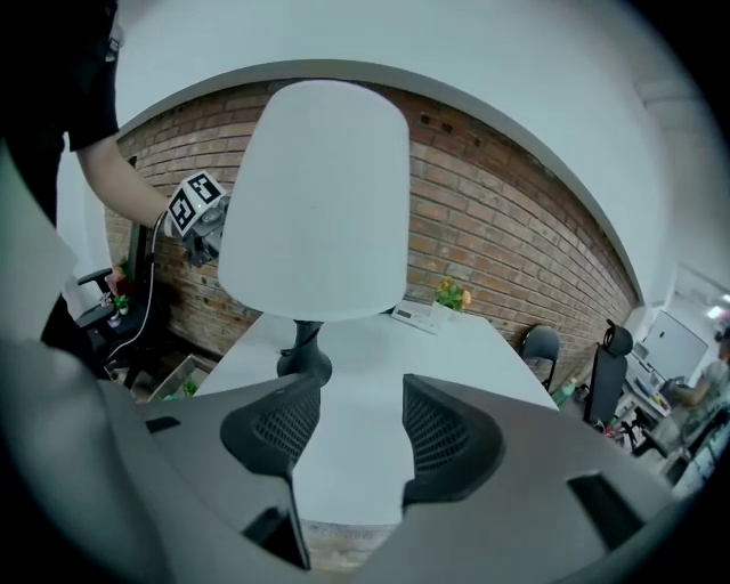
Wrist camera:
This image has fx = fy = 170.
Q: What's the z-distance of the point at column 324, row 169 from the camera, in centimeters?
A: roughly 9.4 centimeters
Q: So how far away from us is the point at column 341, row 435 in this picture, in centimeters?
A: roughly 20.5 centimeters
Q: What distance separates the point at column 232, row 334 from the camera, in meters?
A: roughly 0.803 meters
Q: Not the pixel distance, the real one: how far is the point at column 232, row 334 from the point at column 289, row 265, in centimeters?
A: roughly 99.8 centimeters
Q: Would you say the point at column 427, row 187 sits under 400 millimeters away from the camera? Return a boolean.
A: false
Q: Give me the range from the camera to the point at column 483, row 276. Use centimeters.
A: roughly 61.9 centimeters
